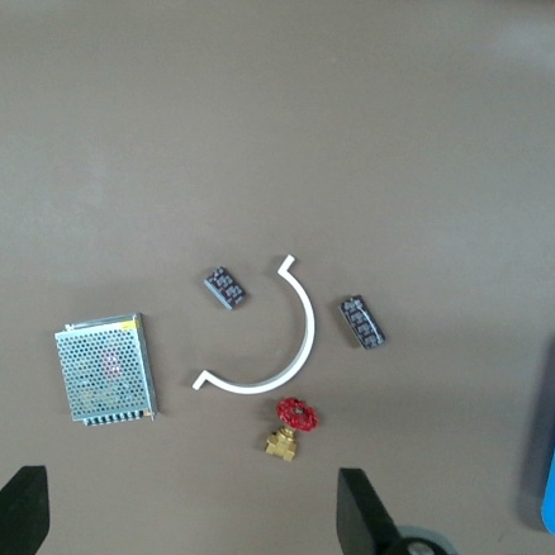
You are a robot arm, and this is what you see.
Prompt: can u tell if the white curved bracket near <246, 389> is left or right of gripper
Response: right

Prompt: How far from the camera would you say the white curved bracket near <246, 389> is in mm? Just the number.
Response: 599

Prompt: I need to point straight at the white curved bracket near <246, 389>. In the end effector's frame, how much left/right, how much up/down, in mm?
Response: 38 to the right, then 73 down

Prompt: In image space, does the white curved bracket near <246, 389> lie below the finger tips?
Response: no

